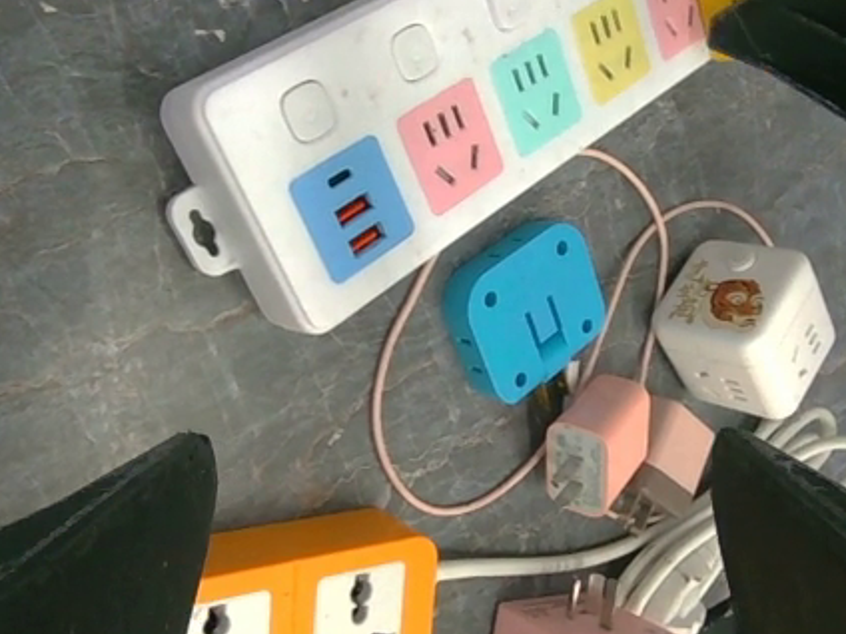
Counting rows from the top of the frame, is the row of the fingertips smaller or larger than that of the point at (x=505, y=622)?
smaller

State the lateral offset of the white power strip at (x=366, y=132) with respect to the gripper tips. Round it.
left by 1 in

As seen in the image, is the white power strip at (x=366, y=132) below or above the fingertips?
above

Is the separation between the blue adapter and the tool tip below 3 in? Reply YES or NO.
NO

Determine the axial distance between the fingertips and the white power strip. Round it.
around 5 in

